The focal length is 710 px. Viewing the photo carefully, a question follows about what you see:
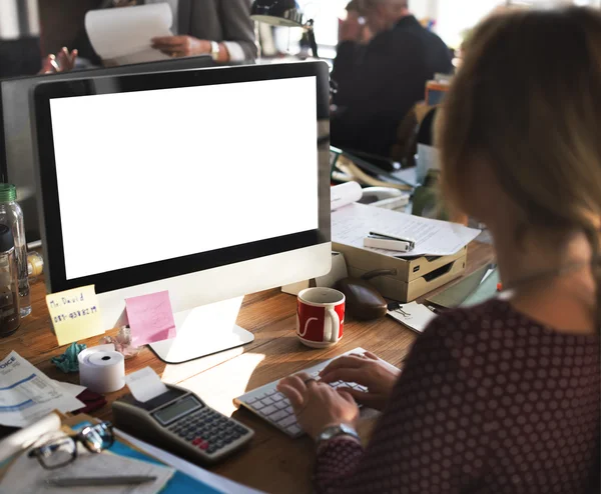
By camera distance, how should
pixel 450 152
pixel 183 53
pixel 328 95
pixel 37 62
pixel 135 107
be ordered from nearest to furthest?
pixel 450 152 → pixel 135 107 → pixel 328 95 → pixel 183 53 → pixel 37 62

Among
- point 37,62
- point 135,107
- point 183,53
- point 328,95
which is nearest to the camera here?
point 135,107

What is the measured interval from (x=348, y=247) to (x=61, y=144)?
0.67 metres

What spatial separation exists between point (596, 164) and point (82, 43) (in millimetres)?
2653

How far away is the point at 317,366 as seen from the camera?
120 cm

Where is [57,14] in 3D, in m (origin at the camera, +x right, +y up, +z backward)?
(-1.29, 1.23, -3.77)

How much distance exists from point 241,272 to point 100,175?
31 cm

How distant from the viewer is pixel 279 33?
5.46m

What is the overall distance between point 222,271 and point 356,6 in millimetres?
3104

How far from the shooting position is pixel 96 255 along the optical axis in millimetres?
1103

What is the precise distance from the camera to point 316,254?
135 centimetres

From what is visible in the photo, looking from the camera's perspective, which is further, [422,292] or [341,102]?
[341,102]

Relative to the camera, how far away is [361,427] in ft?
3.41

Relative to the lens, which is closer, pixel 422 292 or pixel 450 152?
pixel 450 152

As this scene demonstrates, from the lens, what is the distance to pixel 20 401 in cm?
105

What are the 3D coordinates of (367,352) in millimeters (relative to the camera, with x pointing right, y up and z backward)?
(110, -174, -1173)

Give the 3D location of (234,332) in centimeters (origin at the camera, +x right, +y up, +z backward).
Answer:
(-12, -16, -131)

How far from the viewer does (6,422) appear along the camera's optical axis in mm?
989

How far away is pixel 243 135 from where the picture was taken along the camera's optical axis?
3.98 feet

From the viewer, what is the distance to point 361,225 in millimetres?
1648

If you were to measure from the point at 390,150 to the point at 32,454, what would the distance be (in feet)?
9.39

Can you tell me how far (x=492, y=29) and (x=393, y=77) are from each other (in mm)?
2924

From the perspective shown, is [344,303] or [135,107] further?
[344,303]
